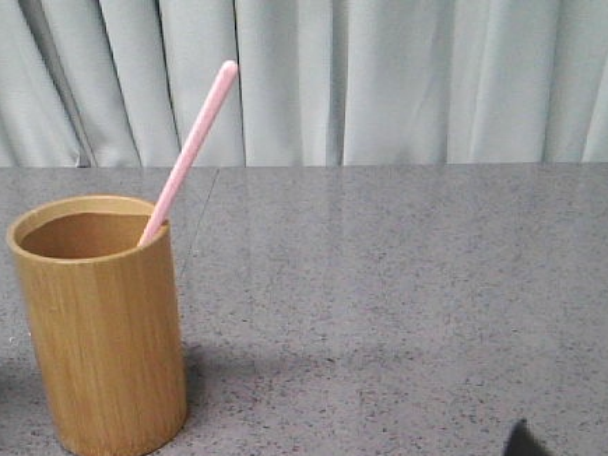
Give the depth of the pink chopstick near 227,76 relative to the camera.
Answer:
31.4 cm
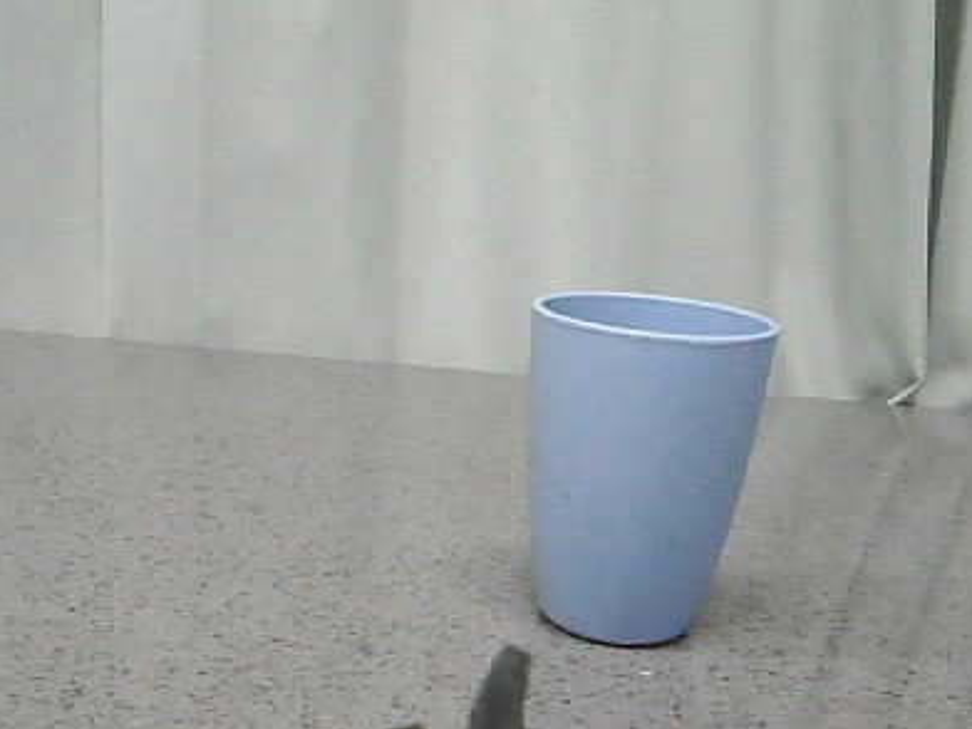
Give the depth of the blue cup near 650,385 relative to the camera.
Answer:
35.7 cm
